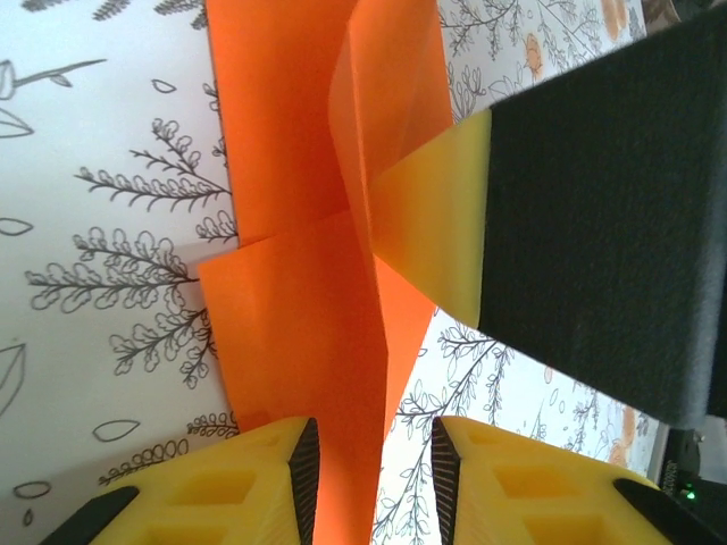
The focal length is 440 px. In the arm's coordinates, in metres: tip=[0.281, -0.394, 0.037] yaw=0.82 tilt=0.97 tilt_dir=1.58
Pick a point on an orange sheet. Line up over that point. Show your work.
Orange sheet: at (314, 141)
Going straight down, the gripper lands at: (332, 427)
Error right in the picture ≈ -0.006 m
Error up in the picture ≈ 0.068 m
Picture right, in the arm's axes = (cos(yaw), sin(yaw)) = (cos(0.82), sin(0.82)) = (0.682, 0.731)
Picture up, in the arm's axes = (-sin(yaw), cos(yaw)) = (-0.731, 0.682)
Move = error right × picture right + error up × picture up = -0.006 × (0.682, 0.731) + 0.068 × (-0.731, 0.682) = (-0.054, 0.042) m
Goal = tip + move = (0.281, -0.394) + (-0.054, 0.042) = (0.227, -0.352) m
Distance to move = √((-0.054)² + 0.042²) = 0.068 m
Lined up already (within 0.02 m)? 0.068 ≥ 0.02, so no
